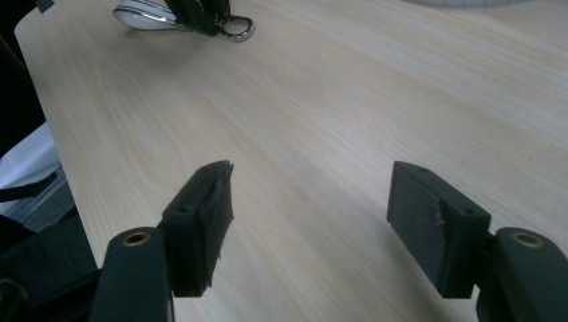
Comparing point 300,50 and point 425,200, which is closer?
point 425,200

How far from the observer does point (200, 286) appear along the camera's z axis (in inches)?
2.75

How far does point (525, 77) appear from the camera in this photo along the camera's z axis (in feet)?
0.437

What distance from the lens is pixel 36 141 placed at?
1.099 m

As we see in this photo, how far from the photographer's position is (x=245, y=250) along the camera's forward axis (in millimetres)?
139

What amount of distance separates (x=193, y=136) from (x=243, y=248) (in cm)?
8.1

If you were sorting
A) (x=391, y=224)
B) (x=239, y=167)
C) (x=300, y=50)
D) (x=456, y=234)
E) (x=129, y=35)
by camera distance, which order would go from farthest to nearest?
(x=129, y=35)
(x=300, y=50)
(x=239, y=167)
(x=391, y=224)
(x=456, y=234)

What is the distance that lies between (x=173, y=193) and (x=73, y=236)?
20.3cm

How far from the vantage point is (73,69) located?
268mm

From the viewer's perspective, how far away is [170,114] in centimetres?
19.8

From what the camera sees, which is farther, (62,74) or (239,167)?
(62,74)

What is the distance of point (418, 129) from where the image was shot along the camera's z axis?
13.8cm

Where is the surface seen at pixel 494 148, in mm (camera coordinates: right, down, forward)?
(91, -5, 124)

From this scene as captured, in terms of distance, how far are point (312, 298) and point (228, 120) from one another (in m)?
0.111

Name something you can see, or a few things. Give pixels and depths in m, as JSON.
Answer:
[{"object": "clip", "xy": [240, 31], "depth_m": 0.214}]

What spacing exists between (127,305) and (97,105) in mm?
230

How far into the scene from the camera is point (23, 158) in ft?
3.602

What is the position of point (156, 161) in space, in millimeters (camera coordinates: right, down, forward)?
(-80, 1, 183)
